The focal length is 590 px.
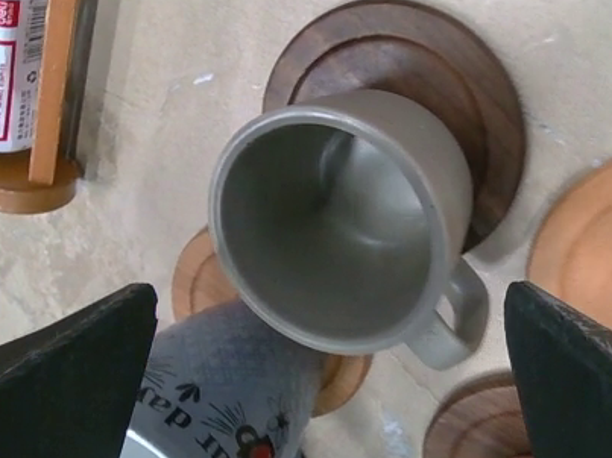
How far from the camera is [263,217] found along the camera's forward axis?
0.569ft

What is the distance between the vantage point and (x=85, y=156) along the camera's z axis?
0.26 meters

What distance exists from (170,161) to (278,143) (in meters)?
0.09

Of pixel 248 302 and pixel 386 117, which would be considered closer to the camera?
pixel 386 117

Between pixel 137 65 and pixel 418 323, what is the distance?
153 mm

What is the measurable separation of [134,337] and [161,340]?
51mm

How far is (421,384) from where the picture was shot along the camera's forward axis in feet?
0.74

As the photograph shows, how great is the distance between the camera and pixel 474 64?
166 mm

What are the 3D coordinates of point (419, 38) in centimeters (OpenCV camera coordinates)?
(3.4, -5.7, 17.1)

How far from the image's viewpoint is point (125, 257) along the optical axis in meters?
0.27

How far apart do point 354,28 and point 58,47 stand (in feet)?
0.35

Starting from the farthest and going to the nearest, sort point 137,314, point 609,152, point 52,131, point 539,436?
point 52,131 > point 609,152 > point 137,314 > point 539,436

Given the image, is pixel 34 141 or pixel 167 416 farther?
pixel 34 141

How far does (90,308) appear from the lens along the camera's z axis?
0.13 meters

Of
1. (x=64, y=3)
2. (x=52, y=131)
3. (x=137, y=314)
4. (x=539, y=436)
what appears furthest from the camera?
(x=52, y=131)

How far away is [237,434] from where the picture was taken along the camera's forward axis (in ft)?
0.54

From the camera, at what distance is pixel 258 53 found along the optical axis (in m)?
0.20

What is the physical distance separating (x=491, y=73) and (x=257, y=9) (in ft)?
0.27

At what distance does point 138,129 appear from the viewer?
24.3 cm

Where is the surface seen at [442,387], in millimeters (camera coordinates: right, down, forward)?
(52, 60, 221)

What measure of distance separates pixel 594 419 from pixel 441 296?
0.06 meters

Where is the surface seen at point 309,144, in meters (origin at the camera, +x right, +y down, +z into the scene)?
(0.001, -0.026, 0.182)

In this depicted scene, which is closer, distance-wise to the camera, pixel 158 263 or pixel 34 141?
pixel 34 141
